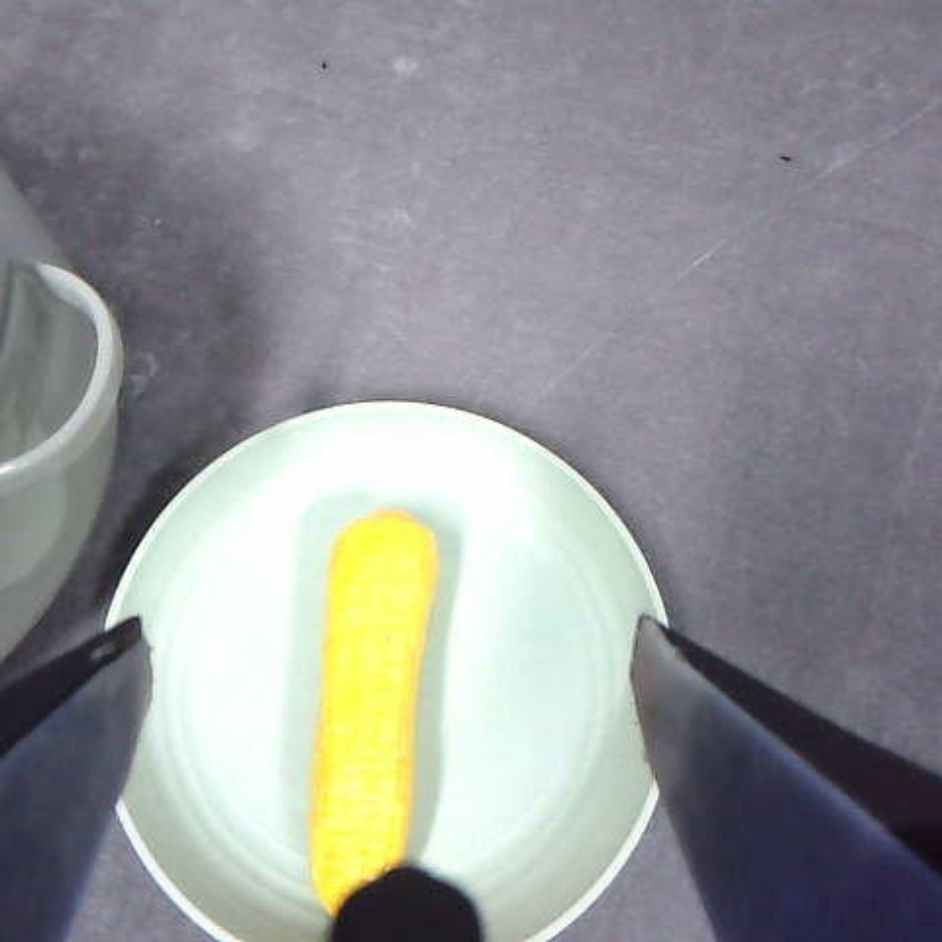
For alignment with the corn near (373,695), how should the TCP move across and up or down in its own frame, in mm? left 6 mm; down 104 mm
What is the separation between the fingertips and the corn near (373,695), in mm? approximately 167 mm
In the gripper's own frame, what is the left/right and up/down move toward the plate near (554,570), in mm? right 63 mm; down 88 mm
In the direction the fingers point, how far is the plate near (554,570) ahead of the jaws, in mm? approximately 188 mm
